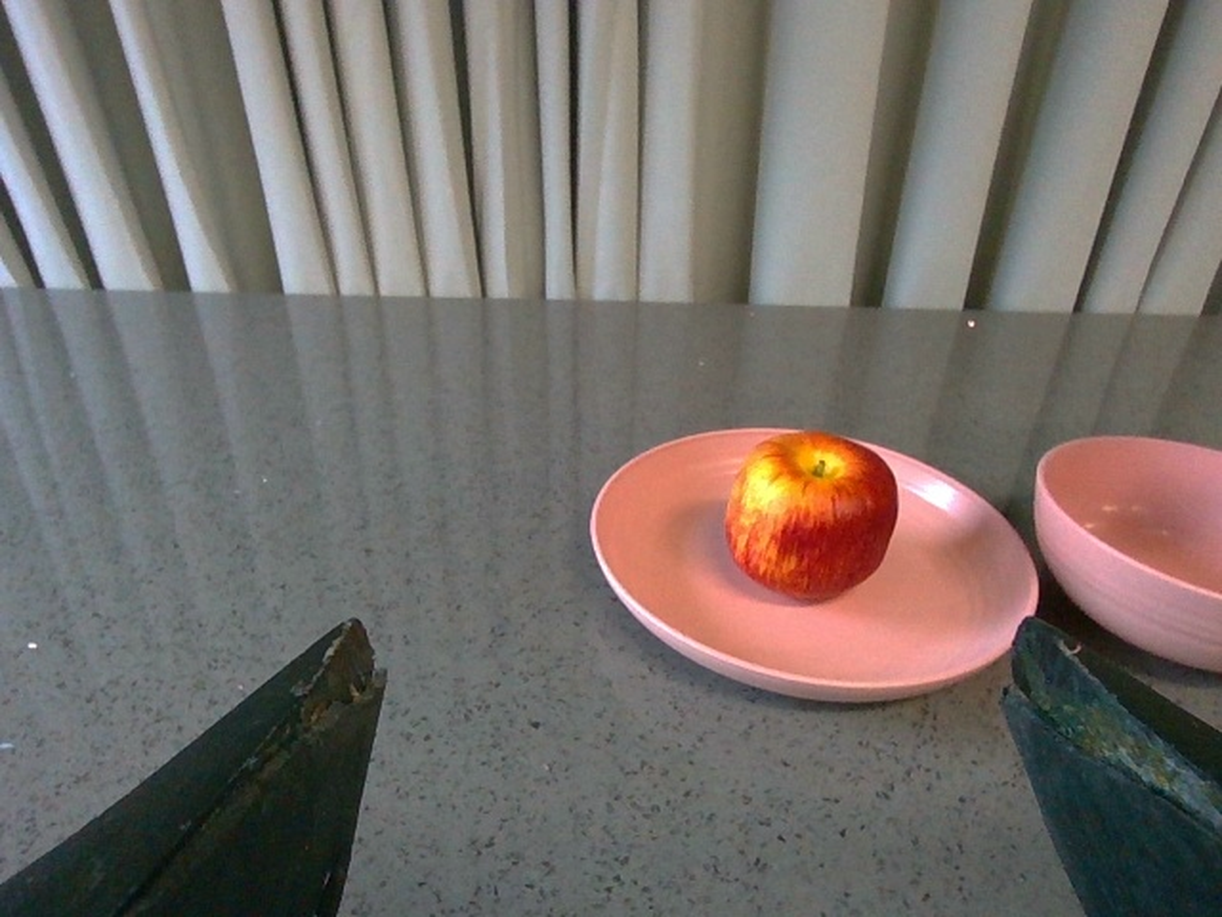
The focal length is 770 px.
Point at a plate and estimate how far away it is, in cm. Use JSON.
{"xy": [764, 633], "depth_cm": 31.9}
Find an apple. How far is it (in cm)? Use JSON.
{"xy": [812, 512], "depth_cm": 30.2}
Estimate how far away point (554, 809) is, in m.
0.246
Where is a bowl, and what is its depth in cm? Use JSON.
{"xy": [1146, 575], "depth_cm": 27.6}
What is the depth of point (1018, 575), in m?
0.325
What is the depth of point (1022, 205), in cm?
68.7
